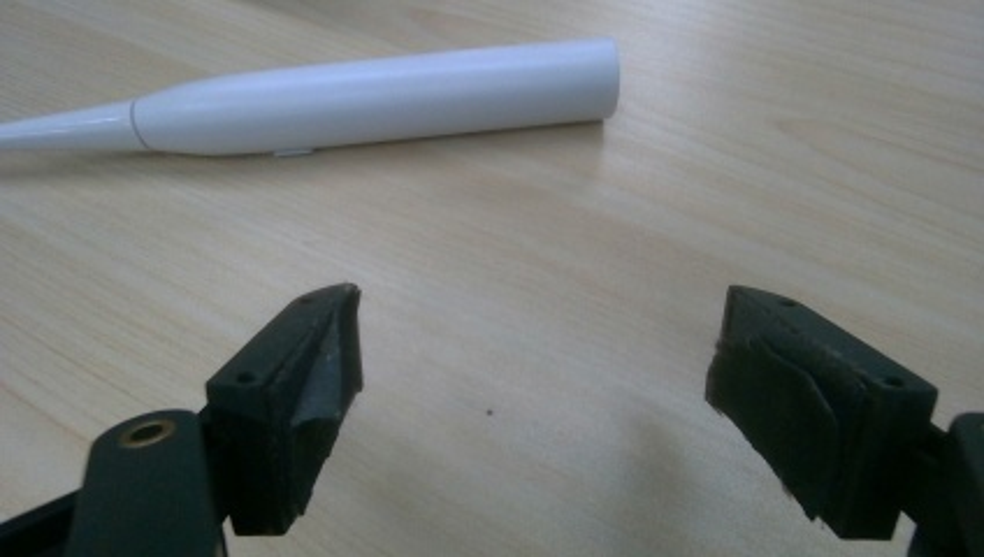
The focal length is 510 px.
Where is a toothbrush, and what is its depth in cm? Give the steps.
Position in the image: (372, 98)
Edge pixels: (306, 68), (314, 147)
Span in pixels = √((314 - 306)² + (147 - 68)²) = 79 px
True span ≈ 2.4 cm
Depth = focal length · true span / span in pixels = 510 · 2.4 / 79 = 15.5 cm
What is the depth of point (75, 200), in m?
0.162
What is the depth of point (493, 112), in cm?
16.0
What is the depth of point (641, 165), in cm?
16.4
